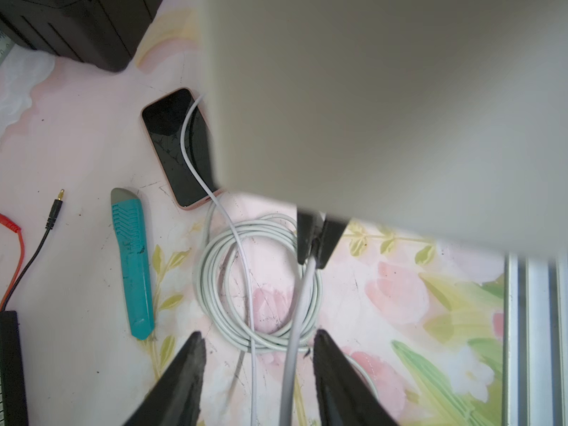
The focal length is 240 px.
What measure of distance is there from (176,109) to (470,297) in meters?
0.40

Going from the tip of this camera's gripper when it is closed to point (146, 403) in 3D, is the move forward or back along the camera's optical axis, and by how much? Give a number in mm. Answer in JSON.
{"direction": "back", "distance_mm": 37}

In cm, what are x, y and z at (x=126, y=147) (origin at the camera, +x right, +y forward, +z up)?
(-20.6, 29.1, 8.1)

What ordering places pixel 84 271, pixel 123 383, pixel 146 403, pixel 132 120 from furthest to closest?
pixel 132 120, pixel 84 271, pixel 123 383, pixel 146 403

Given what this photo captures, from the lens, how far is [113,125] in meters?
0.30

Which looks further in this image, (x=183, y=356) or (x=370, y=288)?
(x=370, y=288)

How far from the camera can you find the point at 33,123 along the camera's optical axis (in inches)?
11.43

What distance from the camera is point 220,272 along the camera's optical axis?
261 millimetres

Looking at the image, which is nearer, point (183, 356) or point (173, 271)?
point (183, 356)

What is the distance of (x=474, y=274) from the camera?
0.28 m

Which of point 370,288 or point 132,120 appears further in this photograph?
point 132,120

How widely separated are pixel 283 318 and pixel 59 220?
0.29m

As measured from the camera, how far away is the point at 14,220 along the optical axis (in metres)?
0.26

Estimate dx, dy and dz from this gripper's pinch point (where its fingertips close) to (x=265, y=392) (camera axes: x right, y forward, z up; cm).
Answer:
(-1.0, 14.2, -11.6)

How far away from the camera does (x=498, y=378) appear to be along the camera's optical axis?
25.9 cm

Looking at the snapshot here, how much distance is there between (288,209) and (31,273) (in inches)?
12.00

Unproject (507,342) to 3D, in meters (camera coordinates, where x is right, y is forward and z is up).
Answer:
(0.221, 0.267, -0.121)

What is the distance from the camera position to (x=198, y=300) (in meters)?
0.25

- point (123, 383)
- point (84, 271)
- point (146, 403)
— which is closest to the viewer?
point (146, 403)

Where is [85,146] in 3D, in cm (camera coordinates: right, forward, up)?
(-26.3, 28.7, 8.2)

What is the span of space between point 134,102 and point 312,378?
38.3 cm

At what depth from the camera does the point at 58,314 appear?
0.782 ft

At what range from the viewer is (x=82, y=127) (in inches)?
11.55

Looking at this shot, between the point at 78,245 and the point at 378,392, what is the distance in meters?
0.36

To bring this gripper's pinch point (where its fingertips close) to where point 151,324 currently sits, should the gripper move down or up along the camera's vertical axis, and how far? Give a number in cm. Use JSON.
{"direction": "down", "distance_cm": 6.0}

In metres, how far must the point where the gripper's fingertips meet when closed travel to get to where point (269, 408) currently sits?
0.19

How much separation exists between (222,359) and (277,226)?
140 millimetres
